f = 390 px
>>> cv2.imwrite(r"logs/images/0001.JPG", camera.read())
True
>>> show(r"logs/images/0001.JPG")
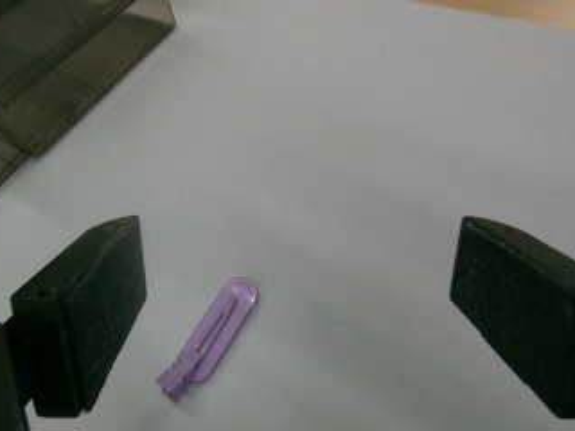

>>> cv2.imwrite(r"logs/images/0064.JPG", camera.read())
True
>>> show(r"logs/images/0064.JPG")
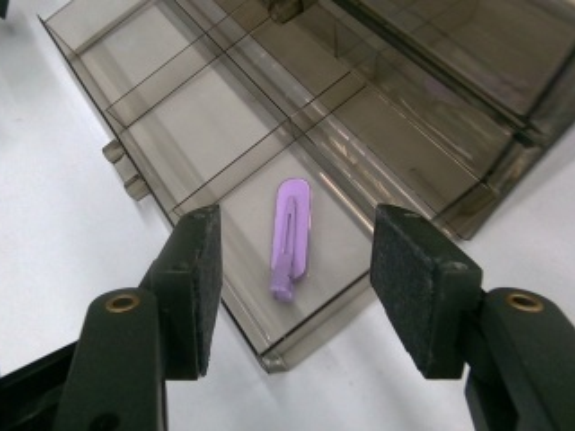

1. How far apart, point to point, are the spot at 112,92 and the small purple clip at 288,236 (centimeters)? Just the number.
14
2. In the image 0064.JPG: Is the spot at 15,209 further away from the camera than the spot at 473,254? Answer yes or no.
Yes.
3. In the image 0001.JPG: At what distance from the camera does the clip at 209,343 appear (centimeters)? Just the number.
15
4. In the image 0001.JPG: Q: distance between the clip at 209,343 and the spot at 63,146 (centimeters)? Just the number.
15
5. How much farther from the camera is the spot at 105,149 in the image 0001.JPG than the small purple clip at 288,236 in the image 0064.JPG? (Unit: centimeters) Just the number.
5
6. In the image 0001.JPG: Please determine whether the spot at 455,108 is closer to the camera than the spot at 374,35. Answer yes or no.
Yes.
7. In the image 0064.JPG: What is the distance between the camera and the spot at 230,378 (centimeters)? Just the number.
15
